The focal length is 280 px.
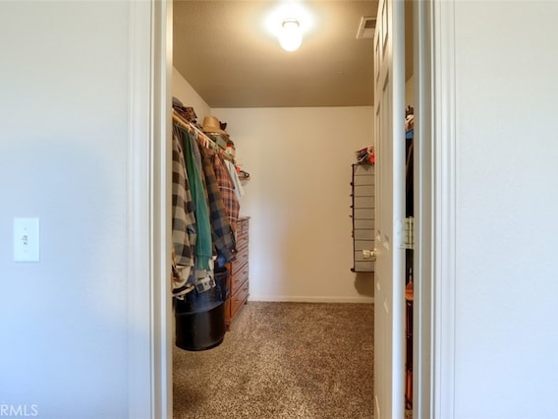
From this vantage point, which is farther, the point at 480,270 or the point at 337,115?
the point at 337,115

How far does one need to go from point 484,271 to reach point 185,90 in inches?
110

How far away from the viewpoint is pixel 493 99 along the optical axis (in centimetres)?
65

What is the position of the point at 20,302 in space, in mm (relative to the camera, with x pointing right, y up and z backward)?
(-649, -233, -725)

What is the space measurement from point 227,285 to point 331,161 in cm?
187

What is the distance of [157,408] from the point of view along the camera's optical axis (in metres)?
0.73

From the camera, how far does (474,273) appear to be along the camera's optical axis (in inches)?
25.9

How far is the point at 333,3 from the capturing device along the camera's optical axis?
1676 mm

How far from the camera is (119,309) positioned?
709 mm

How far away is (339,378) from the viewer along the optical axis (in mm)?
1850

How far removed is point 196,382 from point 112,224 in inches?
61.9

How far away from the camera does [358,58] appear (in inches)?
88.6

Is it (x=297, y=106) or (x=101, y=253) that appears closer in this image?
(x=101, y=253)

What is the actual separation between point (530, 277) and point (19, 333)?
1.26 meters

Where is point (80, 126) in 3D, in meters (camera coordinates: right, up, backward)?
(-0.49, 0.21, -0.71)

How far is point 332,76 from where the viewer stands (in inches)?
101

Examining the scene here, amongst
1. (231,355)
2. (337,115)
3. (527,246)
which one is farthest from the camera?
(337,115)

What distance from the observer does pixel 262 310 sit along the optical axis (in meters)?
3.14

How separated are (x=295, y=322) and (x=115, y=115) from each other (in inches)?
100

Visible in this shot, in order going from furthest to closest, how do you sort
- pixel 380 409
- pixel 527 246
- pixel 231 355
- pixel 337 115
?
pixel 337 115
pixel 231 355
pixel 380 409
pixel 527 246

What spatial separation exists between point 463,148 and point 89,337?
1.02m

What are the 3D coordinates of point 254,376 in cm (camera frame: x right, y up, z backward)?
(-16, -112, -189)

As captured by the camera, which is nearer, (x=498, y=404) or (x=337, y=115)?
(x=498, y=404)
